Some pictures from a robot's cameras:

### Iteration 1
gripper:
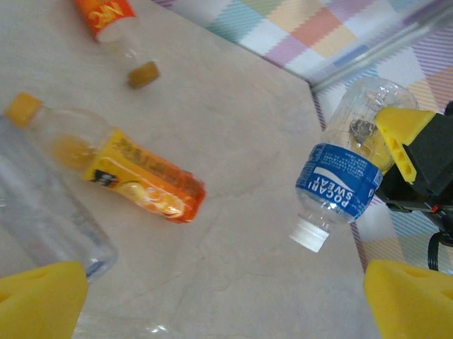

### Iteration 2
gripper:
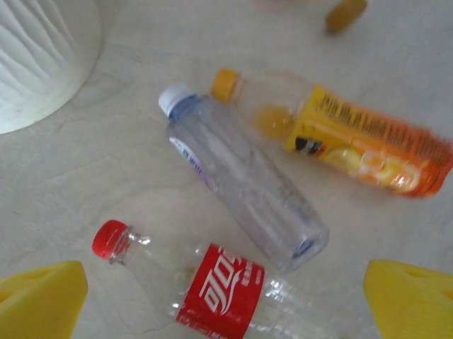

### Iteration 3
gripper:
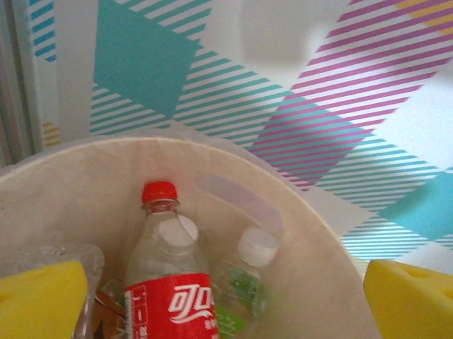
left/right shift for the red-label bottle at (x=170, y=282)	3cm left
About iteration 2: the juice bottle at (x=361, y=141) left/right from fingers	11cm right
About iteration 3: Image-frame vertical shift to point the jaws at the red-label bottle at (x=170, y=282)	down
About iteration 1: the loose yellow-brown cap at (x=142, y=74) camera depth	35cm
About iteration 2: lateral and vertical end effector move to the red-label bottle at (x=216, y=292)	0cm left, 8cm down
